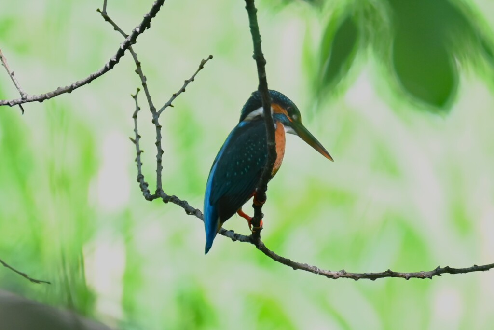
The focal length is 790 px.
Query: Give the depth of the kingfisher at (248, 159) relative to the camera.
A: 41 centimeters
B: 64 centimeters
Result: B: 64 centimeters
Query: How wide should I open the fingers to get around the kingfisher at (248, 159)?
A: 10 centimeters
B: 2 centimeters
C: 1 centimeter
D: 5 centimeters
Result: D: 5 centimeters
